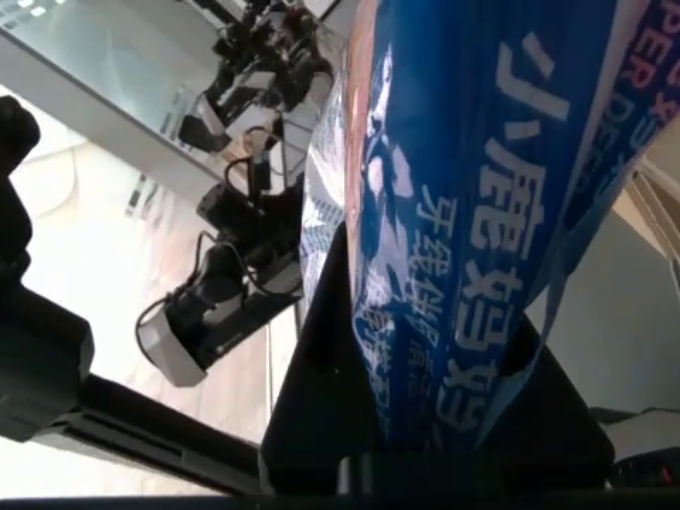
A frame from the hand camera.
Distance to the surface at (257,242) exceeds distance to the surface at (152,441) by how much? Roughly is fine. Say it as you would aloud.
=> eleven inches
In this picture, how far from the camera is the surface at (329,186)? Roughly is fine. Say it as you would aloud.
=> four inches
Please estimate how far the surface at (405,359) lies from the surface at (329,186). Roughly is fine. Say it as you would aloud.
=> two inches
